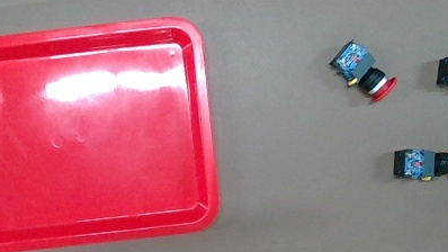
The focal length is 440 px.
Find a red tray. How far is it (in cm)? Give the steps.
Pixel: (75, 131)
Endpoints: (63, 30), (86, 242)
Span in the image = sqrt((86 - 63)**2 + (242 - 30)**2) = 213 px
Actual span ~ 25.9 cm
Depth = focal length * actual span / span in the image = 440 * 25.9 / 213 = 53.5 cm
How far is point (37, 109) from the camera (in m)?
0.55
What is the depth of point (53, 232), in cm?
55.8
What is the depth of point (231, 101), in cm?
55.9
